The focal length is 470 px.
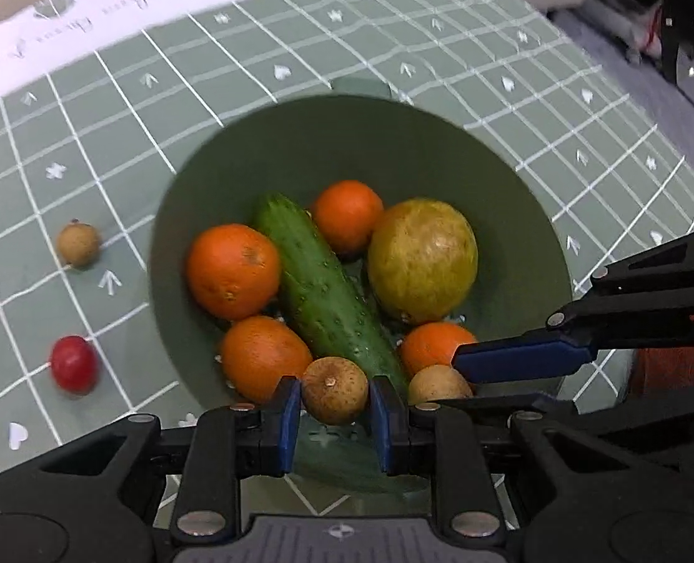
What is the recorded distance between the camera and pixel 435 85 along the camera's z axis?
36.3 centimetres

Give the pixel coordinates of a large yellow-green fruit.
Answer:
(422, 259)

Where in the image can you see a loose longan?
(77, 244)

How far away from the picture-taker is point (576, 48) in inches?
17.87

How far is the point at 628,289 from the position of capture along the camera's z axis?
14.8 cm

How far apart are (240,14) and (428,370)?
36.2 cm

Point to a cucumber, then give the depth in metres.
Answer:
(326, 290), 0.225 metres

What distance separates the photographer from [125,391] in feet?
0.724

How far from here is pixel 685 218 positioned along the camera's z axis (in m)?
0.370

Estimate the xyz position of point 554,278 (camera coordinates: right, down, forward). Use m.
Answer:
(0.103, -0.002, 0.216)

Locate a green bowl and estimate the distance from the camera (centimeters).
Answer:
(312, 141), 24.4 centimeters

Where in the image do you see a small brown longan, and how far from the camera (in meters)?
[334, 390], 0.153 meters

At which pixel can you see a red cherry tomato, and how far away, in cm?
(74,364), 20.3 cm

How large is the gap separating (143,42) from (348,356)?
0.320 m

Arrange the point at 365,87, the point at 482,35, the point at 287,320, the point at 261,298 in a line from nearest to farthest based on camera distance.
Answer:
the point at 261,298
the point at 287,320
the point at 365,87
the point at 482,35

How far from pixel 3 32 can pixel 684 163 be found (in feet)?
2.428

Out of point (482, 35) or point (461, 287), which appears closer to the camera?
point (461, 287)

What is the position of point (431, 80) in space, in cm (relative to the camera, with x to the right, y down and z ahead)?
(7.3, -17.1, 36.6)

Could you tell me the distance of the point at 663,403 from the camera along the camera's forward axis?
3.82 inches

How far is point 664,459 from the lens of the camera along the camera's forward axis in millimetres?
84

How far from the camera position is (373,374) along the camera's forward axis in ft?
0.707

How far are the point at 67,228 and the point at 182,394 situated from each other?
0.385 feet

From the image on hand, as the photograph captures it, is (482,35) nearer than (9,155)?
No
